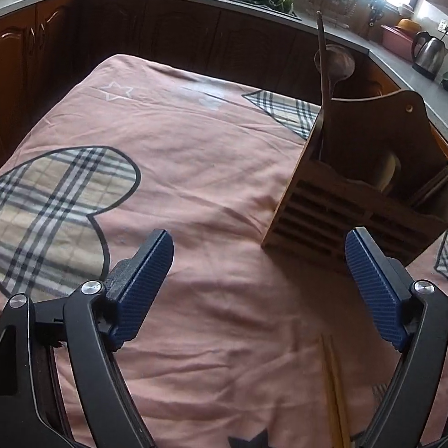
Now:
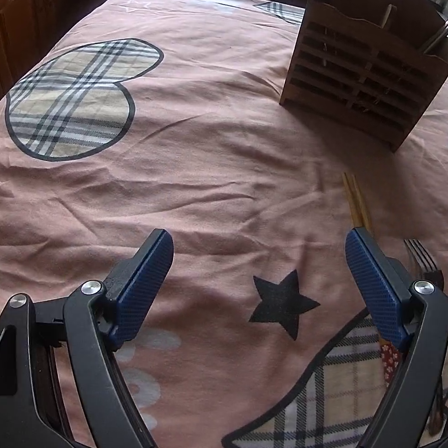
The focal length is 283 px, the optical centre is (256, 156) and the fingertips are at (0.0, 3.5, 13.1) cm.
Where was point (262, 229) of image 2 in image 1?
[237, 396]
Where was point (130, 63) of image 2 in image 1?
[105, 185]
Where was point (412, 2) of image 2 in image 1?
[413, 138]
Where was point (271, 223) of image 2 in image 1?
[245, 389]
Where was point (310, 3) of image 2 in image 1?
[304, 158]
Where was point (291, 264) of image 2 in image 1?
[263, 424]
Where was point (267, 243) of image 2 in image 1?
[240, 408]
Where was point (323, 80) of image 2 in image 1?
[309, 233]
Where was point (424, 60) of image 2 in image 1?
[421, 222]
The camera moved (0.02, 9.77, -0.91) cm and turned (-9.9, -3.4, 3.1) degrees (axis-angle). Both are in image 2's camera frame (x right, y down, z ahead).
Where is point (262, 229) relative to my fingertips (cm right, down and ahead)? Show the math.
Match in image 1: (237, 396)
Lens distortion: too large to triangulate
Estimated depth: about 18.9 cm
Right of the camera = (x - centre x) * depth / focal length = (262 - 256) * 18.9 / 283 = 0.4 cm
Down from the camera = (y - centre y) * depth / focal length = (229 - 156) * 18.9 / 283 = 4.9 cm
From the fingertips = (right, down, depth) - fingertips = (0.4, 4.9, 18.9) - (0.0, 3.5, 13.1) = (0.4, 1.4, 5.8) cm
Between the fingers? no
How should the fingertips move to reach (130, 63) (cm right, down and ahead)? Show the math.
Match in image 1: (105, 185)
Lens distortion: too large to triangulate
Estimated depth: about 28.6 cm
Right of the camera: about -14.2 cm
Down from the camera: about -10.6 cm
From the fingertips = (right, down, depth) - fingertips = (-14.2, -10.6, 28.6) - (0.0, 3.5, 13.1) = (-14.2, -14.1, 15.5) cm
Between the fingers? no
